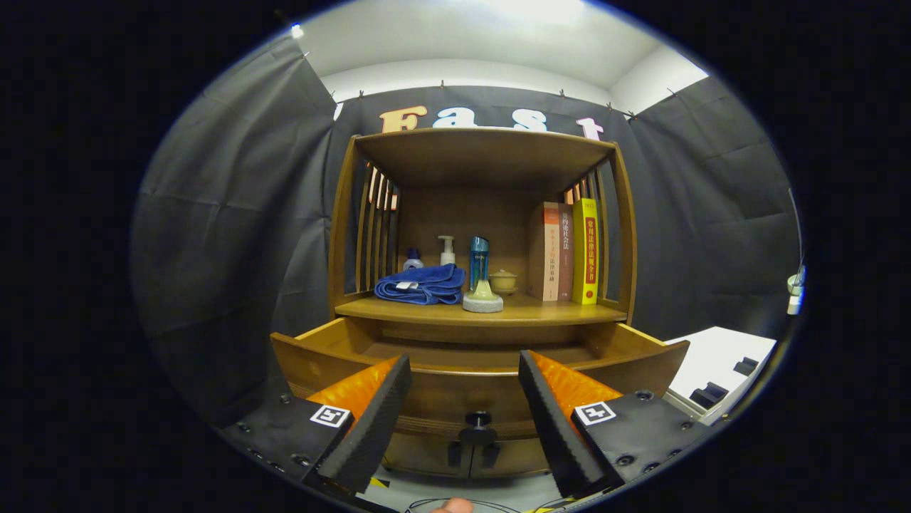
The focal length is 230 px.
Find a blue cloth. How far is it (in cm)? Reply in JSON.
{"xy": [441, 278], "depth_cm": 52.6}
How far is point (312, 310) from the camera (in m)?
0.979
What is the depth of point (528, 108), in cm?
115.2
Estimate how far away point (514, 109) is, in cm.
114.5
